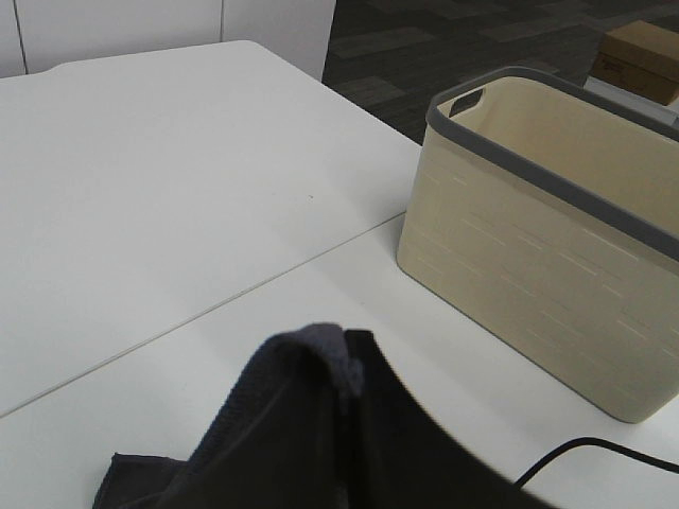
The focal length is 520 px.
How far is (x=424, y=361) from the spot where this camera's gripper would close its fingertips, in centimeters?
44.1

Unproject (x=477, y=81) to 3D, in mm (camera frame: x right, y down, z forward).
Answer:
(166, -178, 623)

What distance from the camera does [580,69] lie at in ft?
11.71

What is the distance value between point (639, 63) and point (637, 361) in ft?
5.34

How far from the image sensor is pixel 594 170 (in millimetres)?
663

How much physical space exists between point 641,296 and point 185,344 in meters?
0.41

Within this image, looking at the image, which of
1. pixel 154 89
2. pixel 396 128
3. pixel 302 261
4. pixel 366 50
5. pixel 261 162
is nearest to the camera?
pixel 302 261

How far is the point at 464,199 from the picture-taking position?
0.53 meters

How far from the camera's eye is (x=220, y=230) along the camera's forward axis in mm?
638

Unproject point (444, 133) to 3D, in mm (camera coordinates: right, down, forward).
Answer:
(105, -96, 515)

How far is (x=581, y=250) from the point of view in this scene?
47.1cm

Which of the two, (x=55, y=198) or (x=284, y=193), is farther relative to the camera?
(x=284, y=193)

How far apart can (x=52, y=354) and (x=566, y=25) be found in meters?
4.75

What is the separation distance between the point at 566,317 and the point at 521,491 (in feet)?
1.62

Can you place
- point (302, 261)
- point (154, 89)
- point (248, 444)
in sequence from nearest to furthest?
point (248, 444)
point (302, 261)
point (154, 89)

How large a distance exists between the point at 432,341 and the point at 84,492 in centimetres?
34.4

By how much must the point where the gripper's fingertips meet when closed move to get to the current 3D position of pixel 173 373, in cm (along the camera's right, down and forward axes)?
(-14.9, 9.8, 35.6)

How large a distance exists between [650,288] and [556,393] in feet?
0.51

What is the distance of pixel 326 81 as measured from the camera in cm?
274.1

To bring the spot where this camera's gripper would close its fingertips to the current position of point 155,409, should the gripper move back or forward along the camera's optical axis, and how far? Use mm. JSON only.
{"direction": "forward", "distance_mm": 327}

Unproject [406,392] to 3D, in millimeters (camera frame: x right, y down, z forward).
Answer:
(12, 28, 91)

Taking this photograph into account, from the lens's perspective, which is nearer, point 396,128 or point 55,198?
point 55,198

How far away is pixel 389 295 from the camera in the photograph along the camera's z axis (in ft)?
1.98

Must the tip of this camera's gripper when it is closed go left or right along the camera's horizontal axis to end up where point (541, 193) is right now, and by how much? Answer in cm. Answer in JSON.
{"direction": "right", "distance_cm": 18.4}

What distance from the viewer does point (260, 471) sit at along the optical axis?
0.07 m

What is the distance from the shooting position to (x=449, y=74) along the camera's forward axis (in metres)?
3.10
